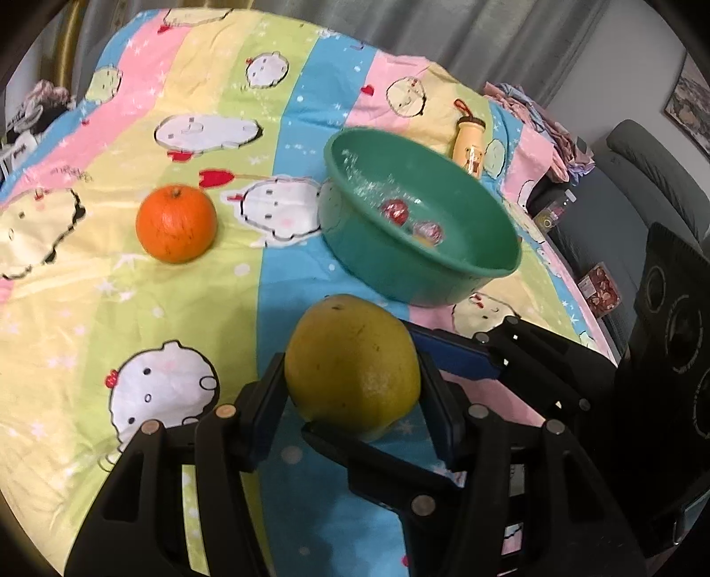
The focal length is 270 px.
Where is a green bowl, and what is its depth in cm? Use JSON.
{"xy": [371, 165], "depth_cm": 28.8}
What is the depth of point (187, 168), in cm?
23.6
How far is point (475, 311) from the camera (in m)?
0.259
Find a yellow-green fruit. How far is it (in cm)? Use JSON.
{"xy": [351, 355], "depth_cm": 8.7}
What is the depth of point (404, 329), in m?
0.102
